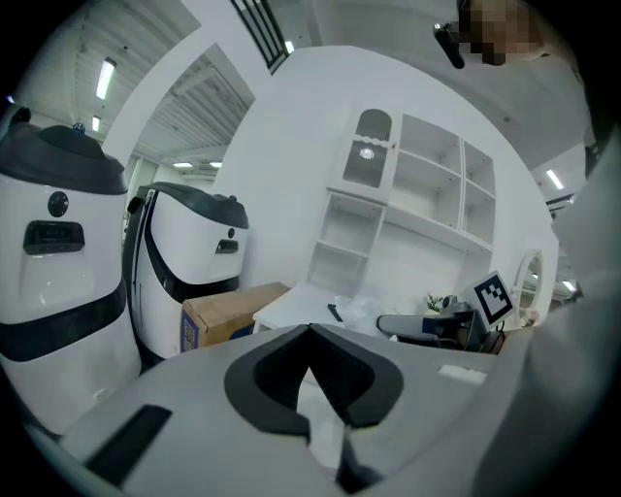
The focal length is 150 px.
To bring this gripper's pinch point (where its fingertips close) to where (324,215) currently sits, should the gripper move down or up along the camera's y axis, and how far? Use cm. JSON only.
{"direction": "up", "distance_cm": 21.7}

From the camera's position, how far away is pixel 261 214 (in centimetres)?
105.2

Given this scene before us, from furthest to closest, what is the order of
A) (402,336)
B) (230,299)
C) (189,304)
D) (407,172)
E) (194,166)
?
(194,166)
(407,172)
(230,299)
(189,304)
(402,336)

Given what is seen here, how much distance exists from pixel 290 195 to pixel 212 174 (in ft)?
14.305

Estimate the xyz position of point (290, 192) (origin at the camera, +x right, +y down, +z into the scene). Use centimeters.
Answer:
(-13.9, -40.3, 100.3)

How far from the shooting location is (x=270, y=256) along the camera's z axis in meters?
1.018

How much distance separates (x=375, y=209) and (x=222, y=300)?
2.591 feet

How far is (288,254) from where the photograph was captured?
3.235 ft

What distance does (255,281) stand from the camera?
3.399ft

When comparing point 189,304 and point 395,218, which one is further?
point 395,218

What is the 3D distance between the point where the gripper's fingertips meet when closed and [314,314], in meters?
0.414

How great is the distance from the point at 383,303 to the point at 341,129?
128.5 cm

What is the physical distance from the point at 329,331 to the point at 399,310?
0.960 meters

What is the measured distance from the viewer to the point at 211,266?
1.976 ft

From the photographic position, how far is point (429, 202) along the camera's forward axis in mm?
789

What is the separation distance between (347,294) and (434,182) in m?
0.898

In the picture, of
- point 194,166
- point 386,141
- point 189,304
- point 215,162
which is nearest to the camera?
point 189,304

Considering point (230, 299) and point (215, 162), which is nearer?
point (230, 299)

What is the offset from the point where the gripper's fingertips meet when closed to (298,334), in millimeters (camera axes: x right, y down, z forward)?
(-16, 6, -16)

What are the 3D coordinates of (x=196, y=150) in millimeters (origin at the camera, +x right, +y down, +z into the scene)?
(-3168, -2745, 3025)

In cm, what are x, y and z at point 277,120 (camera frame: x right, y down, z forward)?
(-29.2, -117.1, 107.0)

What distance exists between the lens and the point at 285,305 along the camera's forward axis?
0.484 metres

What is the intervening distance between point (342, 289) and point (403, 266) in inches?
16.31

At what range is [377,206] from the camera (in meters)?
0.641

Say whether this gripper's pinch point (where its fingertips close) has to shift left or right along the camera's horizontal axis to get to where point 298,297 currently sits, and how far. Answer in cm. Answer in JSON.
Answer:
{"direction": "left", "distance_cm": 5.6}

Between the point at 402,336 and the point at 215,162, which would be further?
the point at 215,162

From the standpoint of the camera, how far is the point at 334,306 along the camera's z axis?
573mm
